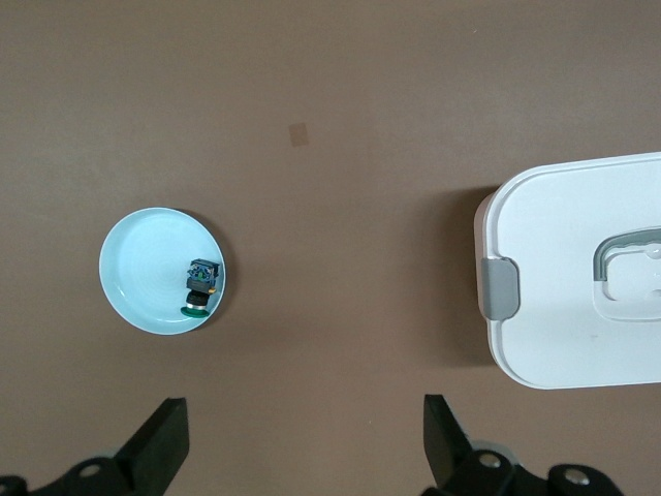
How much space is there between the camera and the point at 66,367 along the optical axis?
623mm

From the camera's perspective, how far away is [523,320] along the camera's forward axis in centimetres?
41.4

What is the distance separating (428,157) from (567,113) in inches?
7.47

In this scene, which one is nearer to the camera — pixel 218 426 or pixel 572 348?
pixel 572 348

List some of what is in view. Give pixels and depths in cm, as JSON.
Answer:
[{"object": "light blue plate", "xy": [145, 279], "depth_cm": 59.3}, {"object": "small blue-and-teal component", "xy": [199, 286], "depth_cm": 55.6}, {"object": "box", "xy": [578, 269], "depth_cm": 40.3}]

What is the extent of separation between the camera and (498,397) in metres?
0.587

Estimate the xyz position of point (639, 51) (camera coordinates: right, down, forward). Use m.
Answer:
(0.391, -0.257, 0.509)

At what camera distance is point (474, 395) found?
1.933 ft

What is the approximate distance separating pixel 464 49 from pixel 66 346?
0.725 metres

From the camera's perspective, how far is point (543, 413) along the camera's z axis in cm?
58.6

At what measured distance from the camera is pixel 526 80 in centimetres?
52.2

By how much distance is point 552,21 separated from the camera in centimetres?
51.0

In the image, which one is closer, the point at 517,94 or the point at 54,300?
the point at 517,94

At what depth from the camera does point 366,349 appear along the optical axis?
23.20 inches

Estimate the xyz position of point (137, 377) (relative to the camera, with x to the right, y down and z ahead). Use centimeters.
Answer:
(-30.5, 19.5, 61.9)

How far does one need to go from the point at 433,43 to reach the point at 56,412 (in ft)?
2.596

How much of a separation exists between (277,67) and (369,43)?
0.415ft

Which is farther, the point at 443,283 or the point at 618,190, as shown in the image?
the point at 443,283
